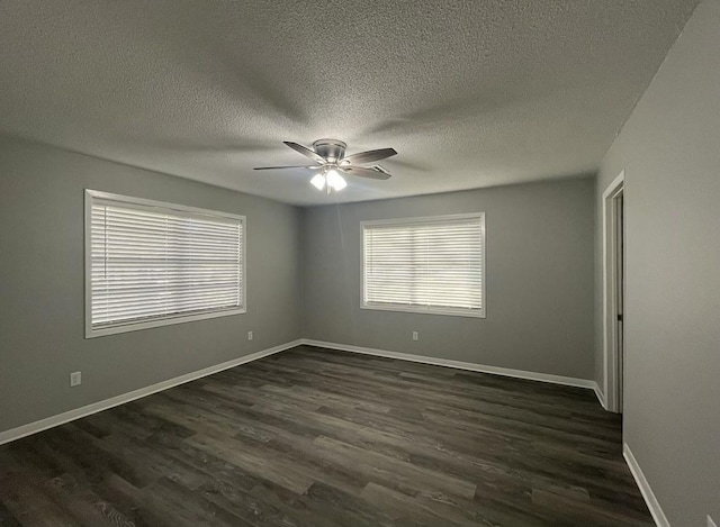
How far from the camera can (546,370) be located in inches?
159

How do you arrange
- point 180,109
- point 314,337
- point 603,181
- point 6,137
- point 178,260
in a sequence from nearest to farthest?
point 180,109 → point 6,137 → point 603,181 → point 178,260 → point 314,337

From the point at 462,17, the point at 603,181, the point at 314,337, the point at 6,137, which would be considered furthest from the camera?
the point at 314,337

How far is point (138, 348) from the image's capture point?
3.60m

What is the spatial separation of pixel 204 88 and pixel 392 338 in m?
4.13

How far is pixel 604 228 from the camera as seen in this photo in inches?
121

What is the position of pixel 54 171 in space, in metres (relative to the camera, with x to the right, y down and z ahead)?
(-2.75, -0.83, 2.94)

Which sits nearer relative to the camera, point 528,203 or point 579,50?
point 579,50

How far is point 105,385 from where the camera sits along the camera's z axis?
3.30 meters

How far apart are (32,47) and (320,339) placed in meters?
4.92

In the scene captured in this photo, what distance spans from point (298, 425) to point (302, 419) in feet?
0.35

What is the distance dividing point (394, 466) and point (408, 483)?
0.65ft

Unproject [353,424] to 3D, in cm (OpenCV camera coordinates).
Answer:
(-6, 147, 298)

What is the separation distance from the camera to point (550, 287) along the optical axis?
403 centimetres

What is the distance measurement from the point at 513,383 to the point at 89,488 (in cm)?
406

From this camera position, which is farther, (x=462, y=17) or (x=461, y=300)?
(x=461, y=300)

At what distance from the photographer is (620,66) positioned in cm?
169

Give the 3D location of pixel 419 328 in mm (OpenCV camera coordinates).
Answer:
(882, 974, 4867)

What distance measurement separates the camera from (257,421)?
9.91 feet

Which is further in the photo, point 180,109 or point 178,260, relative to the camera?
point 178,260

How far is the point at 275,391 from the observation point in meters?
3.74

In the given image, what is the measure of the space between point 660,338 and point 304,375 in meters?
3.59

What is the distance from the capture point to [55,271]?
116 inches
